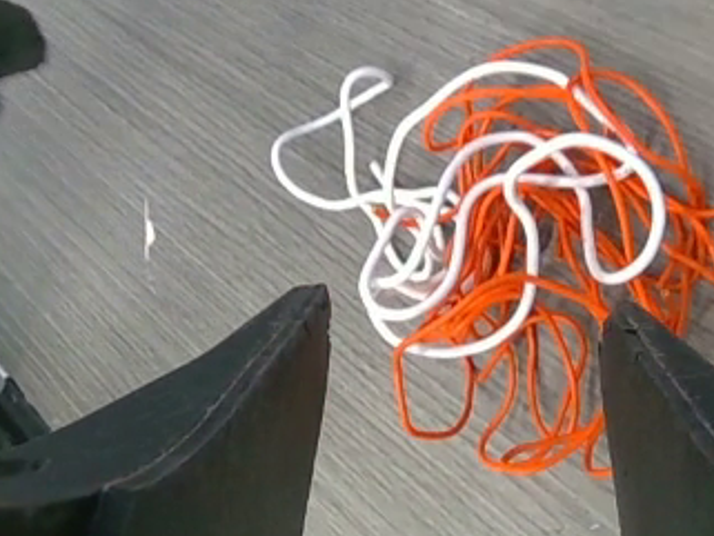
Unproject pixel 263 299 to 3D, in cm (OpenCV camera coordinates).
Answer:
(-3.0, 1.0, 29.8)

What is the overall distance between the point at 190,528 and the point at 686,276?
150 millimetres

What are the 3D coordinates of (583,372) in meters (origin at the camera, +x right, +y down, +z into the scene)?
(0.058, 0.027, 0.218)

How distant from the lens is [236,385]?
0.344 feet

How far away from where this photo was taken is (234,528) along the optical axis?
0.322 feet

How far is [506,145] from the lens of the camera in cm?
22.1

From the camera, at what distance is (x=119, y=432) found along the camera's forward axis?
9.2 centimetres

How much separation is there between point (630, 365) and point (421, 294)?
0.118 metres

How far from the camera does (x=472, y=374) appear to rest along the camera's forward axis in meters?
0.240

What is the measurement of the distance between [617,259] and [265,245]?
0.129 metres

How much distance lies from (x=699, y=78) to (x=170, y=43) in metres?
0.207

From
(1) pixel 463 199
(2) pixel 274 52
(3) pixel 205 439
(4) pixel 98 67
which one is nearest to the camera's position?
(3) pixel 205 439

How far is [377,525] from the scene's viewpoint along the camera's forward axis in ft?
0.866

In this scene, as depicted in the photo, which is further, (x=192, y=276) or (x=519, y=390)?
(x=192, y=276)

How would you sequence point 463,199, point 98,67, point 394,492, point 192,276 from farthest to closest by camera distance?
point 98,67, point 192,276, point 394,492, point 463,199

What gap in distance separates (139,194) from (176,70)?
50 mm

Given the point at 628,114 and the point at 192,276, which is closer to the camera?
the point at 628,114

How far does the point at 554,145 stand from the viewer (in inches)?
7.99

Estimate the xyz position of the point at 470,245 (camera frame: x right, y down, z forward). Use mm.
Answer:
(29, -6, 219)

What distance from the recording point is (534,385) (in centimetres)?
22.8

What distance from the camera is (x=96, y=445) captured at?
0.087 metres

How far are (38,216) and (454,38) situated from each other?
22.0 cm

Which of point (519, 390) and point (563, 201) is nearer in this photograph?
point (563, 201)
